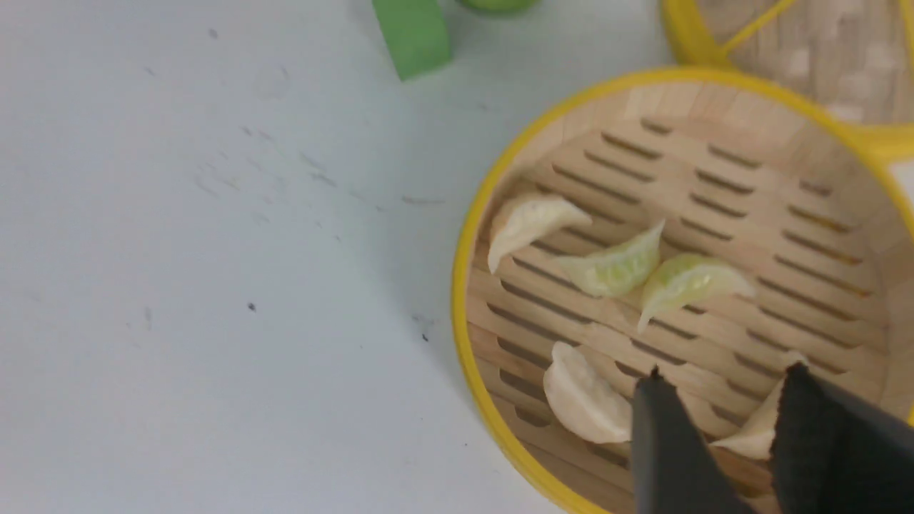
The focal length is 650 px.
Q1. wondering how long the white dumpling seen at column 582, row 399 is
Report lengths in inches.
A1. Maybe 2 inches.

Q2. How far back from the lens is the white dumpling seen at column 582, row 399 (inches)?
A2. 12 inches or so.

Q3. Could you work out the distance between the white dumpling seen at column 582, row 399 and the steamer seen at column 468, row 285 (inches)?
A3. About 3 inches apart.

